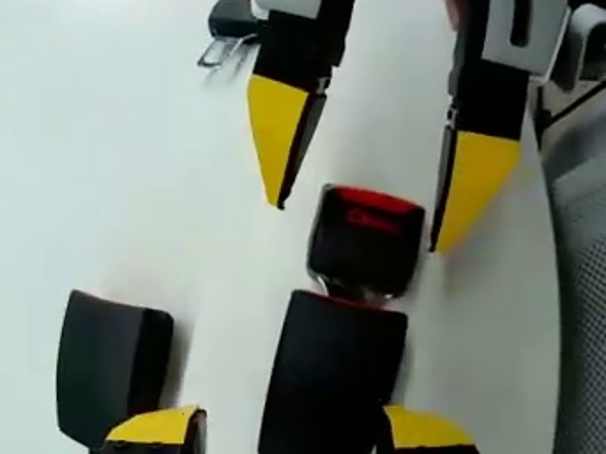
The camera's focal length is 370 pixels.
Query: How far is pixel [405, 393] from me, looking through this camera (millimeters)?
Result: Maybe 161 mm.
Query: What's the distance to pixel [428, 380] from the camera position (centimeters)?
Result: 16.3 cm from the camera.
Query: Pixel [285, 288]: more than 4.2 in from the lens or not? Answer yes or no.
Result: Yes.
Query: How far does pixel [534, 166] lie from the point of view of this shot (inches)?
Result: Depth: 8.2 in.
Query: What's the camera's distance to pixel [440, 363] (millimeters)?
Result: It's about 166 mm away.
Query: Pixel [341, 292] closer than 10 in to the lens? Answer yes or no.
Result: Yes.
